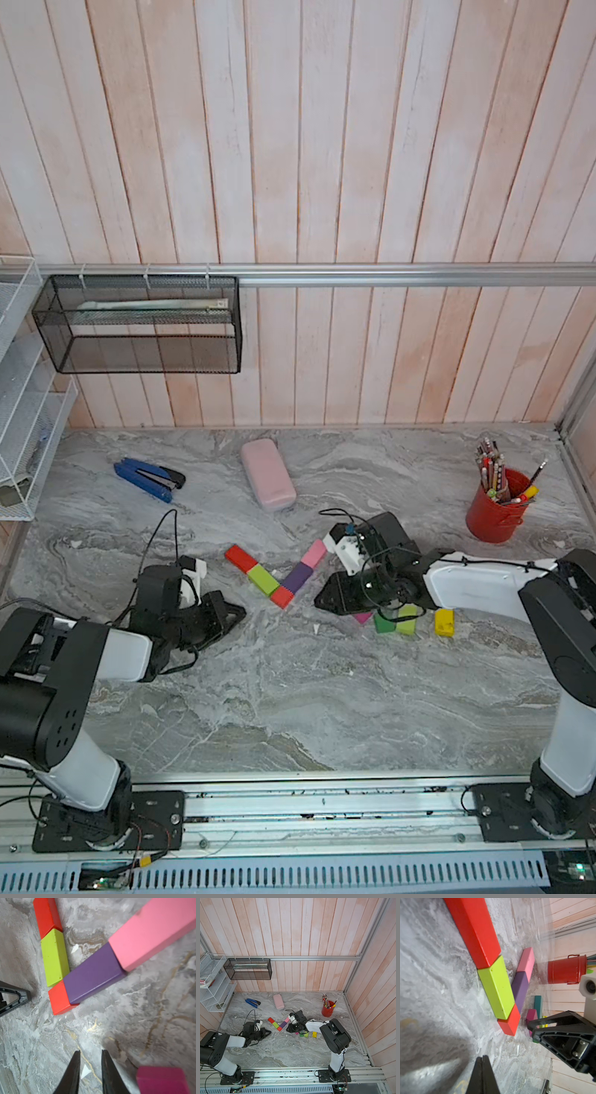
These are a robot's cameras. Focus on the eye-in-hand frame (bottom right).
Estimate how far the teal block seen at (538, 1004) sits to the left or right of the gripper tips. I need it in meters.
Right: 0.139 m.
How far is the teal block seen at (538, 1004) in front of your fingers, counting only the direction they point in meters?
0.173 m.
